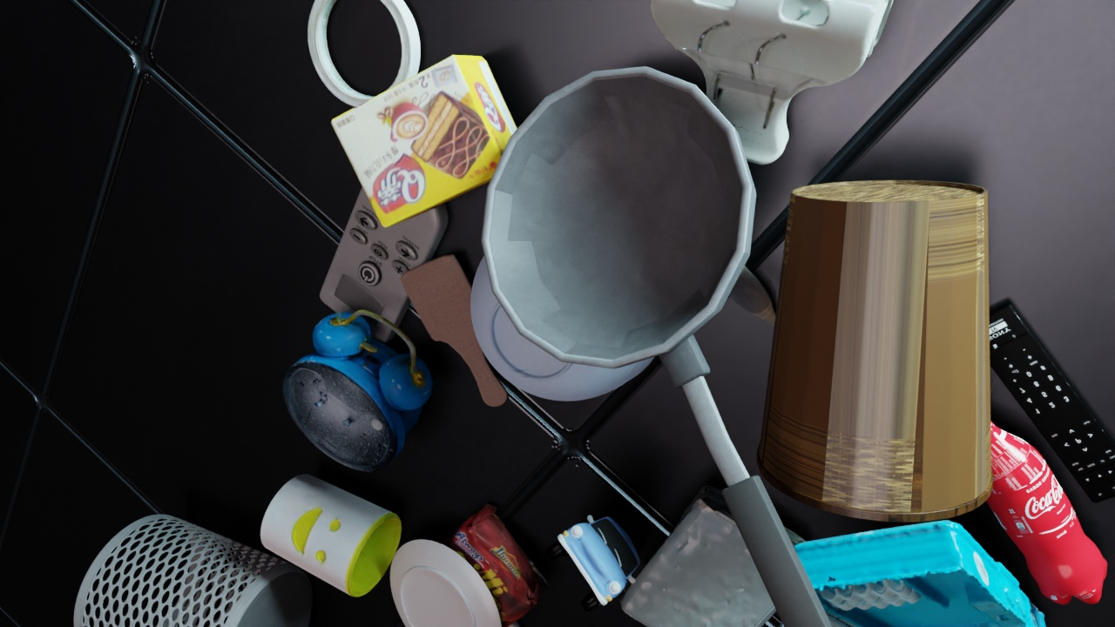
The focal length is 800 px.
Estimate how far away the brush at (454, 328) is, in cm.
65.2
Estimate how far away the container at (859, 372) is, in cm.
46.2
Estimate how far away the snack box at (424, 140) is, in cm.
56.0
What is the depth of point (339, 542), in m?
0.727
